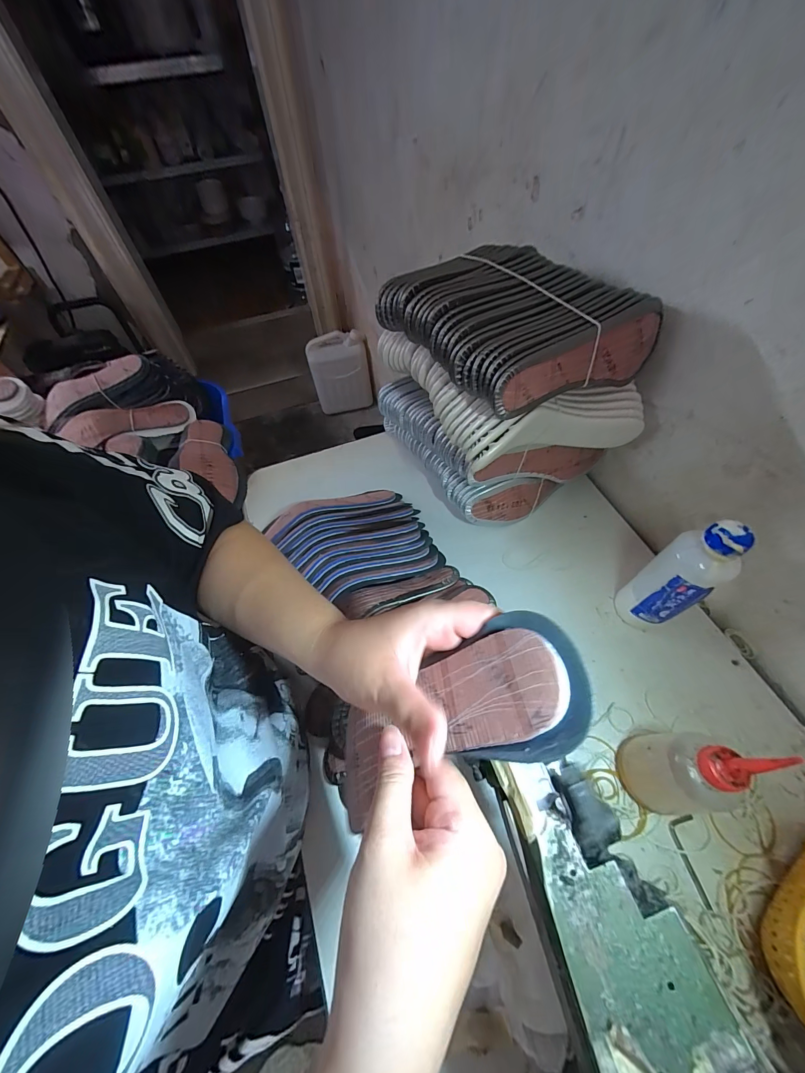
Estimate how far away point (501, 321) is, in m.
0.353
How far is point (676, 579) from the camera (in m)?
0.364
